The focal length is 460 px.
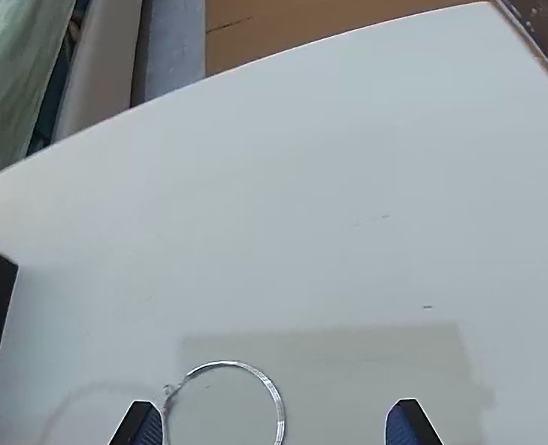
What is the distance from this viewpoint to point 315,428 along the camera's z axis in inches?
6.12

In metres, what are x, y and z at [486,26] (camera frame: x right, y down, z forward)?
(0.118, -0.115, 0.226)

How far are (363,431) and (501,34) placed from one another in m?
0.215

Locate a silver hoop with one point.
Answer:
[225,422]

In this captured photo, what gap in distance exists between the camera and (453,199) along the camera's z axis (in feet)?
0.601

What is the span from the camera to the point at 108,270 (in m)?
0.220

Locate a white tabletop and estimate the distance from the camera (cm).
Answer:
(340, 197), 20.1 cm

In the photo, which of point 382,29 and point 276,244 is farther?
point 382,29

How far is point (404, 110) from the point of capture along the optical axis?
0.213 meters

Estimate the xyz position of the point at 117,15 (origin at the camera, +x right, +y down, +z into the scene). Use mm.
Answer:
(-332, -461, 899)

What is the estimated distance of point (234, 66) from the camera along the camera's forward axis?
0.991m

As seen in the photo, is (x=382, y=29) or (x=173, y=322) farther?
(x=382, y=29)

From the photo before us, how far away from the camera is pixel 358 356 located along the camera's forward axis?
0.164 metres

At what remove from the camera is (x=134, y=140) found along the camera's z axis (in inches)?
10.35

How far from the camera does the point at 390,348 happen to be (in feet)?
0.531

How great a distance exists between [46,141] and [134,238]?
45.4 centimetres

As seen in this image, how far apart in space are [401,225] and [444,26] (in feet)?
0.432

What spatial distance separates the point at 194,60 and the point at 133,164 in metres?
0.879

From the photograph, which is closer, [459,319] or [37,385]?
[459,319]
